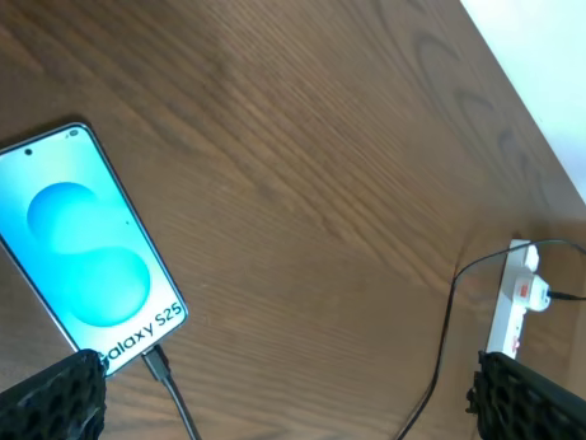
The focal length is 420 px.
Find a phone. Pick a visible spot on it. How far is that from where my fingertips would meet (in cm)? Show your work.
Where the fingertips would meet: pixel (283, 376), depth: about 9.5 cm
Phone: pixel (43, 188), depth: about 22.7 cm
Ahead = object depth - fingertip depth = 22.7 - 9.5 = 13.2 cm
Right of the fingertips: about -13.4 cm
Down from the fingertips: about -5.7 cm
Total distance = sqrt(ahead^2 + right^2 + down^2) = sqrt(13.2^2 + (-13.4)^2 + (-5.7)^2) = 19.7 cm
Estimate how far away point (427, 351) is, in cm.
51.7
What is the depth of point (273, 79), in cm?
33.6
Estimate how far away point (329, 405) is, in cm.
40.5
